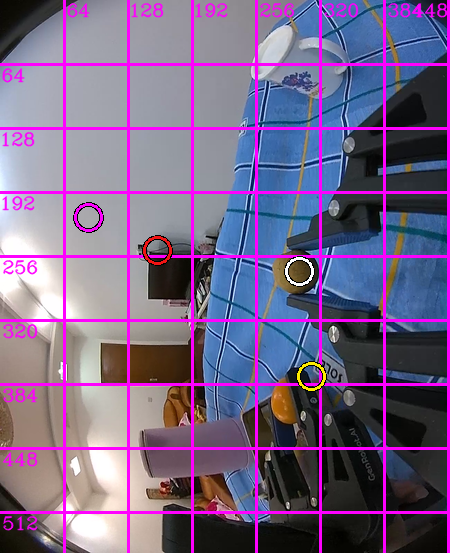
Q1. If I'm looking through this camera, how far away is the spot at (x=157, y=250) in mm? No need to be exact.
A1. I'd say 1804 millimetres.

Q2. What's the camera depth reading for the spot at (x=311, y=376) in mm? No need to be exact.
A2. Roughly 227 millimetres from the viewpoint.

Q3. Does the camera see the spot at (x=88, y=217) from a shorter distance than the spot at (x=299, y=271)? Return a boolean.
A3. false

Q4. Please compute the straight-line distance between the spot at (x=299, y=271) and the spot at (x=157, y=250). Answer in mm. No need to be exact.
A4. The distance is about 1869 millimetres.

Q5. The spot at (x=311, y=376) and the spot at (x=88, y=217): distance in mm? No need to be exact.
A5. I'd say 1767 millimetres.

